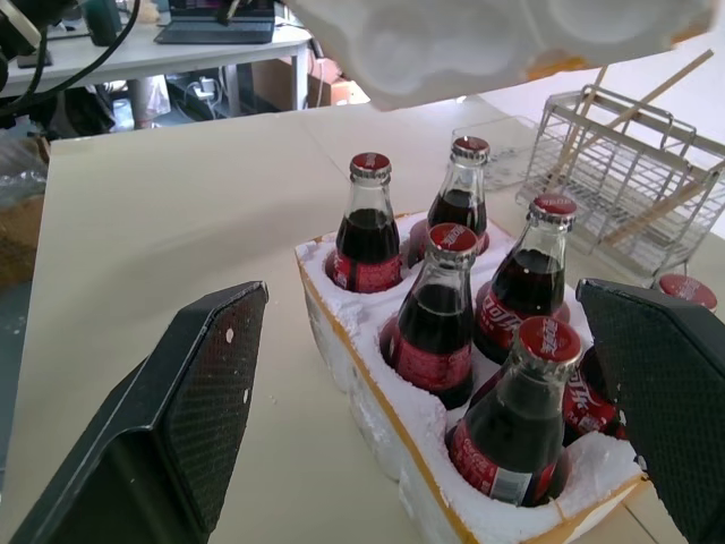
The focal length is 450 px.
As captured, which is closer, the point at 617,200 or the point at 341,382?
the point at 341,382

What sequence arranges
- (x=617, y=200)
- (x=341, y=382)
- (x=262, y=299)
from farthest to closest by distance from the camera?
1. (x=617, y=200)
2. (x=341, y=382)
3. (x=262, y=299)

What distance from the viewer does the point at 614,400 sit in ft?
0.286

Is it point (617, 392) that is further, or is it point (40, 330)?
point (40, 330)

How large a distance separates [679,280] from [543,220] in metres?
0.076

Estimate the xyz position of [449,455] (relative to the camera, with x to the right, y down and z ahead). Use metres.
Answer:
(0.051, 0.103, 0.250)

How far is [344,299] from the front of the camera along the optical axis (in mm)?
319

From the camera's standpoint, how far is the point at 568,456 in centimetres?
23.9

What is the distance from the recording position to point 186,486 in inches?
2.45

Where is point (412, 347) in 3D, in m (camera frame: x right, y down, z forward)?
(0.032, 0.046, 0.269)

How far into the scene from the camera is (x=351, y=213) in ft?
1.041

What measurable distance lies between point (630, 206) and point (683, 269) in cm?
10.5

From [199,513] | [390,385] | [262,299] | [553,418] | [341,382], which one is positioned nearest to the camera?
[199,513]

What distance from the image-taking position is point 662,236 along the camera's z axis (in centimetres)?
49.9

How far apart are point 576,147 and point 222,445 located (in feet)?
1.901

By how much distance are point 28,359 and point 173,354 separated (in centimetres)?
43.0

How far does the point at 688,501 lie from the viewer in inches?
2.61

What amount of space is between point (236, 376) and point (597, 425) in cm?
23.6

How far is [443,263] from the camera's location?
0.787ft

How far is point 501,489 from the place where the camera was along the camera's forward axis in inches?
8.64

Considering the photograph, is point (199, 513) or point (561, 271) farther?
point (561, 271)

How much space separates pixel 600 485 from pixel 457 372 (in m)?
0.093

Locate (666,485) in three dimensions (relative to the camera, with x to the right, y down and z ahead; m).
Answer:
(0.049, 0.034, 0.071)
